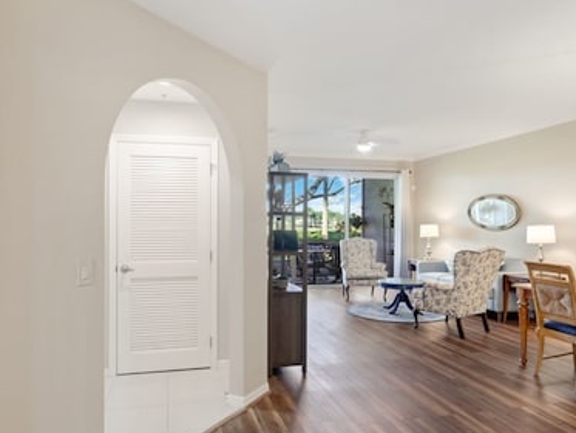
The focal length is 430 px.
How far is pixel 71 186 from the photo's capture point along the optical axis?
6.32 ft

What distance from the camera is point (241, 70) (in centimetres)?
313

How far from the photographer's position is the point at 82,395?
6.36 feet

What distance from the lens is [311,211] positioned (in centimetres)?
970

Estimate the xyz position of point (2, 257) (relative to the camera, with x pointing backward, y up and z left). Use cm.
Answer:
(-164, -16, 113)

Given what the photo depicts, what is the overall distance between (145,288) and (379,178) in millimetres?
6538

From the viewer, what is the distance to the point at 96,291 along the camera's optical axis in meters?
2.03

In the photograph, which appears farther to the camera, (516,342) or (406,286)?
(406,286)

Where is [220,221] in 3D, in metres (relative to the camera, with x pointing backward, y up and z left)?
(-3.87, -0.05, 0.62)

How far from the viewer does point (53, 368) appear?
1.82 meters

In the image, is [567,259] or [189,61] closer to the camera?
[189,61]

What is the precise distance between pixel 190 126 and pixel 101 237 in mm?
1960

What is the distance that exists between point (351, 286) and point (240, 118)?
20.2ft

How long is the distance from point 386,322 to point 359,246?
2284 mm

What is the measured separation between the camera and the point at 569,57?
3592mm

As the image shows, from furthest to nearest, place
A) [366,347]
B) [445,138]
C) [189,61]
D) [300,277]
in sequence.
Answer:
[445,138]
[366,347]
[300,277]
[189,61]

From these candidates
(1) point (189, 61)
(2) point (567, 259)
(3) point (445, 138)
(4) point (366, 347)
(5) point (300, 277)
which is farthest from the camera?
(3) point (445, 138)

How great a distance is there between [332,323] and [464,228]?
3.13m

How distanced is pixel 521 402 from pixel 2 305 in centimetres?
344

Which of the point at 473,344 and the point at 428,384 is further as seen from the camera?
the point at 473,344

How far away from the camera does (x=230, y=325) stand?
319 centimetres

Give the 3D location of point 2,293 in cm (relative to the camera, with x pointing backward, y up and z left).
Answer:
(-164, -30, 113)

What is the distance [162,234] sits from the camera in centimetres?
372
